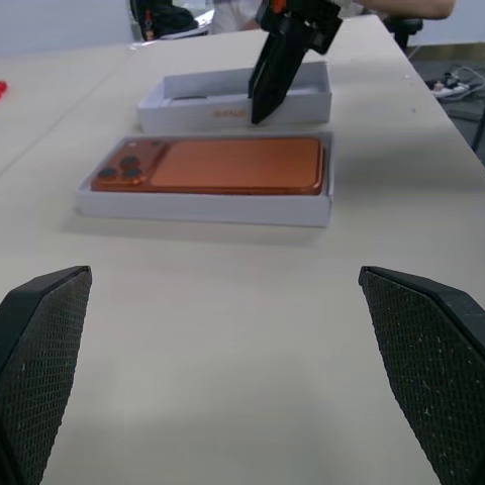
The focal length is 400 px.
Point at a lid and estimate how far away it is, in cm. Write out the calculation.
Pixel: (189, 116)
Edges: (137, 113), (330, 91)
Size in the image = √((330 - 137)² + (113 - 91)²) = 194 px
Actual size ≈ 17.4 cm
Distance from the camera = focal length × actual size / size in the image = 400 × 17.4 / 194 = 35.9 cm
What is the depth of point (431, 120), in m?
0.321
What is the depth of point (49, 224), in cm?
28.4
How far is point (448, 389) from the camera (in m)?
0.069
